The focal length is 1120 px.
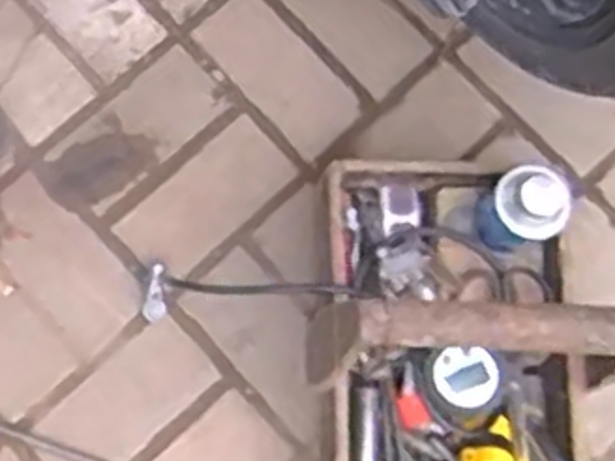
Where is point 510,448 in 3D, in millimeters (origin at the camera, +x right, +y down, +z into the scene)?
(180, 196, 1035)

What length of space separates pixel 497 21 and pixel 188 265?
37.9 cm

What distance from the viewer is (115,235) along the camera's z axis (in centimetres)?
109.7

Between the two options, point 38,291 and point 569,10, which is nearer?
point 569,10

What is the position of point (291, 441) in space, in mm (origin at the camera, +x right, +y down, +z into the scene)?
(-16, 202, 1077)

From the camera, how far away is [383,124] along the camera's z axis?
3.838 ft

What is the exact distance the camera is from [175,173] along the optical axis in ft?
3.688

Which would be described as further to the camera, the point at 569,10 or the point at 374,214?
the point at 374,214

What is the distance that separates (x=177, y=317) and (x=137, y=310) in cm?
3.9

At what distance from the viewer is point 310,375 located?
1079mm

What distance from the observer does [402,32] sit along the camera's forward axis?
1195mm

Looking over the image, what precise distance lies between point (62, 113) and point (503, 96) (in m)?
0.462

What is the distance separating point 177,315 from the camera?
3.560 ft

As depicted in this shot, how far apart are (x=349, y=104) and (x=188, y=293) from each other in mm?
268

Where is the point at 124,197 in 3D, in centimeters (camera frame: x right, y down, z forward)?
(-18.4, -3.3, 110.7)

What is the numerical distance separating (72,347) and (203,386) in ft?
0.436

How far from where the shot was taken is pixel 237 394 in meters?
1.082

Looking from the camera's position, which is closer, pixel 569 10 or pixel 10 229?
pixel 569 10

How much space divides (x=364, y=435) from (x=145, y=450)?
208 mm

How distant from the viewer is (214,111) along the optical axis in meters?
1.147

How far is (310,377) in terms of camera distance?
3.538 ft
